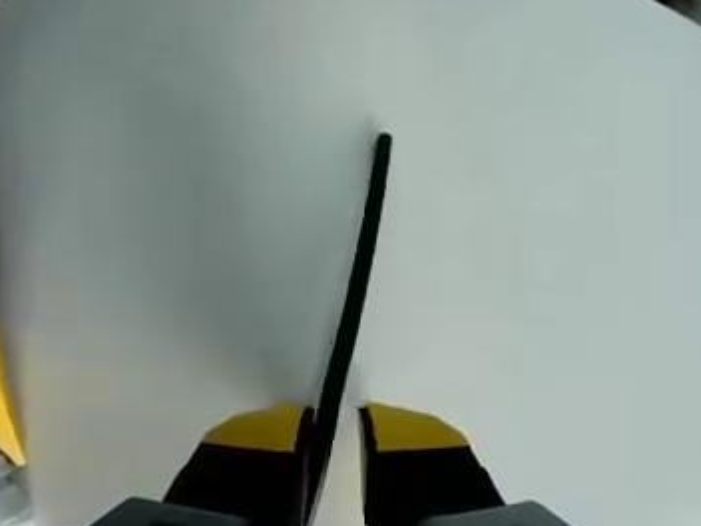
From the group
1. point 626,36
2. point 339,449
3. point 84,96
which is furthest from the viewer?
point 626,36

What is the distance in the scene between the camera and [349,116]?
17.4 cm

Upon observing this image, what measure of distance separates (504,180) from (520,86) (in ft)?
0.23

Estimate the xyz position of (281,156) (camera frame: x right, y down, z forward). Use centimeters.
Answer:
(-2.7, -4.2, 16.0)

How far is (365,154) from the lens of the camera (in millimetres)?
168

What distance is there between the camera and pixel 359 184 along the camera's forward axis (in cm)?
16.2

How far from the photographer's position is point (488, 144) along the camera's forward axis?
184mm

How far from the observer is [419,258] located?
0.513ft

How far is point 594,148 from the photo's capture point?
0.20 meters

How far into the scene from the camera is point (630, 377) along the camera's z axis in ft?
0.51

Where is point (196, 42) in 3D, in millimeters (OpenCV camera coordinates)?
(-75, -105, 174)

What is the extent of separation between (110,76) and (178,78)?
0.115ft

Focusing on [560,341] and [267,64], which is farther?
[267,64]

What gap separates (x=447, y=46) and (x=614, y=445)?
0.21 m

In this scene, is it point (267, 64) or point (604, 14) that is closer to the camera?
point (267, 64)

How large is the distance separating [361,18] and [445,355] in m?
0.17

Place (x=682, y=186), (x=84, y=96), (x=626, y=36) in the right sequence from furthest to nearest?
(x=626, y=36) > (x=682, y=186) > (x=84, y=96)

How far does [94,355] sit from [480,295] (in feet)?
0.46

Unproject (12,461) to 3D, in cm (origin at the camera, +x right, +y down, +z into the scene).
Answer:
(-10.6, 7.1, 9.4)

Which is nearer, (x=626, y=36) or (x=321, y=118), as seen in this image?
(x=321, y=118)

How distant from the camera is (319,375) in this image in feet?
0.44

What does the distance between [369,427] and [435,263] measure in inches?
2.99

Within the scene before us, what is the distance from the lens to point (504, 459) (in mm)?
135
